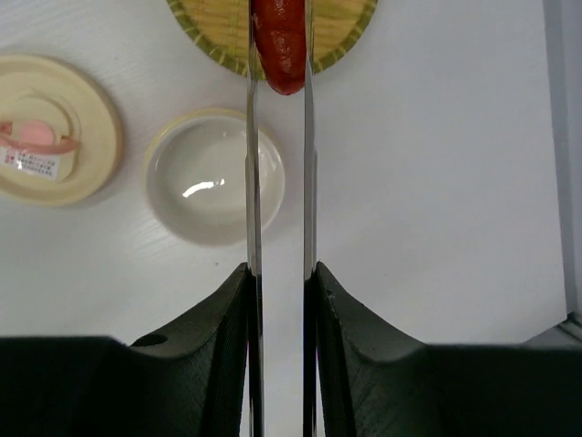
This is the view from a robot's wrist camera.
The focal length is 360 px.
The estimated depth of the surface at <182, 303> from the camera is 37.0 cm.
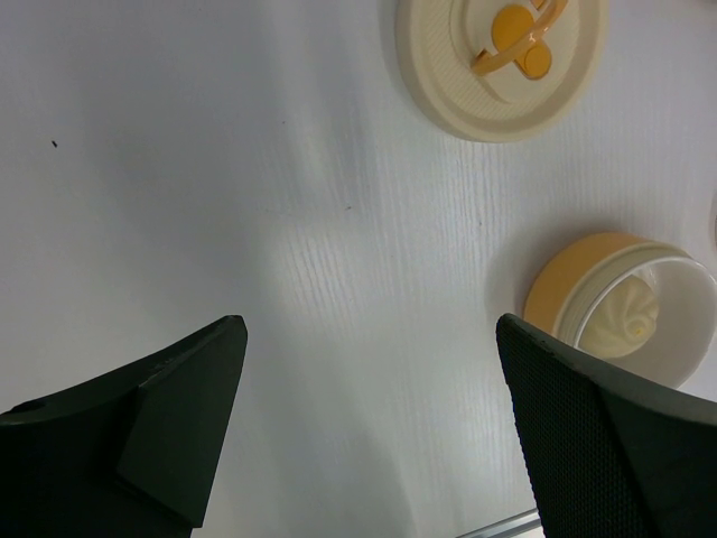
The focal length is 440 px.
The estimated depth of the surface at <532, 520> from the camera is 38.6 cm.
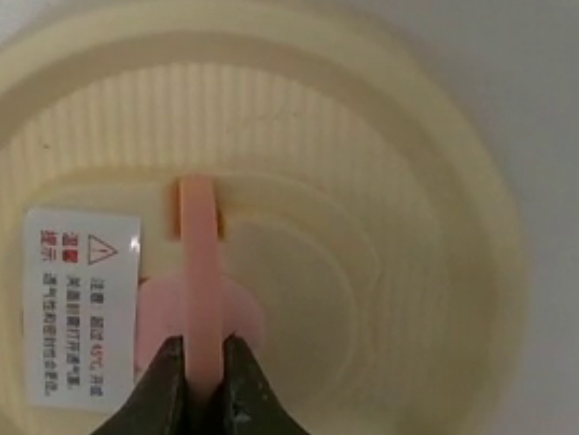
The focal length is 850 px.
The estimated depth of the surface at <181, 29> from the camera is 12.6 cm.
